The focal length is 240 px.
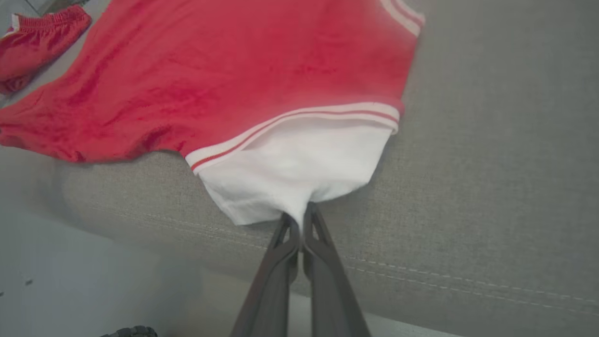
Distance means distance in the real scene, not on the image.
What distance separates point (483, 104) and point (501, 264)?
3.85 inches

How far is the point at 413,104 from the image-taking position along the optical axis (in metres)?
0.165

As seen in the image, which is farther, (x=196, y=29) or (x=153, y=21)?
(x=153, y=21)

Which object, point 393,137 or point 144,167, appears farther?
point 144,167

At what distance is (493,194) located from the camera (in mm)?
136

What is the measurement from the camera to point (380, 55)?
180 millimetres

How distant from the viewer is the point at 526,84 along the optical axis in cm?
15.0

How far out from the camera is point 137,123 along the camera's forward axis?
0.753 feet

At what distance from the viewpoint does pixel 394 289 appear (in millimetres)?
136

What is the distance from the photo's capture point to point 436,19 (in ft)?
0.611

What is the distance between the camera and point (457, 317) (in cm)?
12.2

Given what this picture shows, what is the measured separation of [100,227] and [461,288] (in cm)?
32.5

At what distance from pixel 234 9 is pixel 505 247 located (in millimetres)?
305

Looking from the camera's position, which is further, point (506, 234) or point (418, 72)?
point (418, 72)

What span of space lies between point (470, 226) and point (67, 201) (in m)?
0.392

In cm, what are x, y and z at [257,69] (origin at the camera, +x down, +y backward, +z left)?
(-8.5, -21.2, 3.6)

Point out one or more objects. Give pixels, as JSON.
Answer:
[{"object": "white sleeve", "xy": [299, 175]}]

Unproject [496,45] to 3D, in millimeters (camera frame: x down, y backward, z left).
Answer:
(-84, -165, -135)
